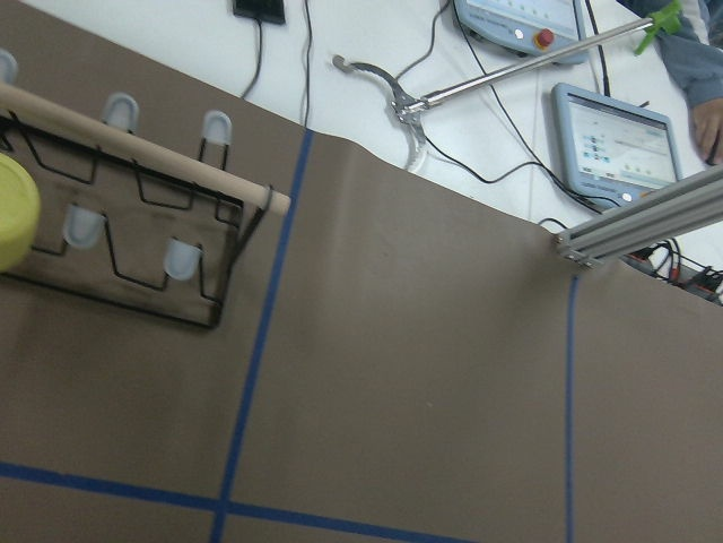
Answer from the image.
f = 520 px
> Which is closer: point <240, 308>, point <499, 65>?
point <240, 308>
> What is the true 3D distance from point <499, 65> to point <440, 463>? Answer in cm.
about 69.1 cm
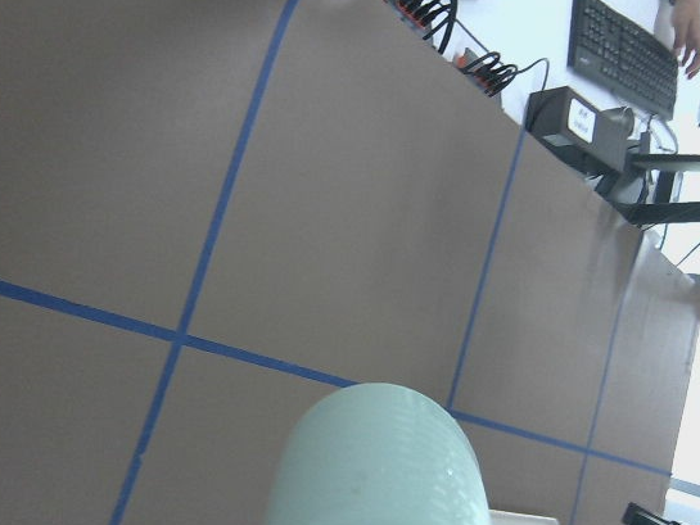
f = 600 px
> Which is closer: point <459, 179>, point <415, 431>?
point <415, 431>
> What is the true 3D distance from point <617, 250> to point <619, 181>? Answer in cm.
about 10.7 cm
